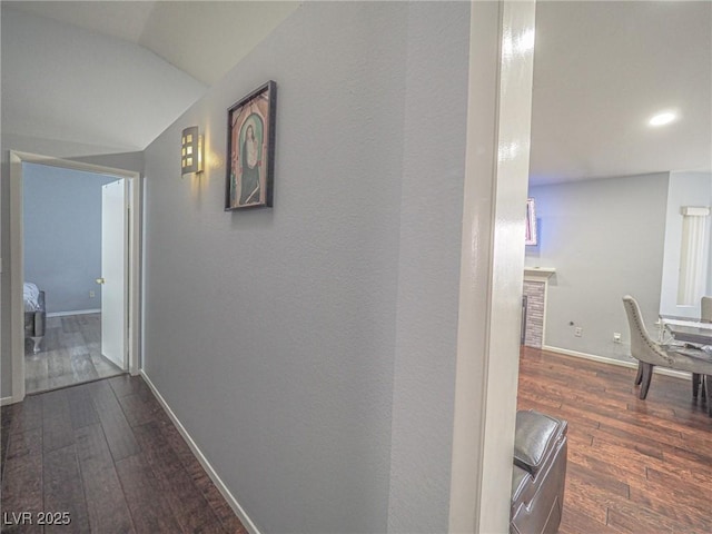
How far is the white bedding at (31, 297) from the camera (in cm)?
397.4
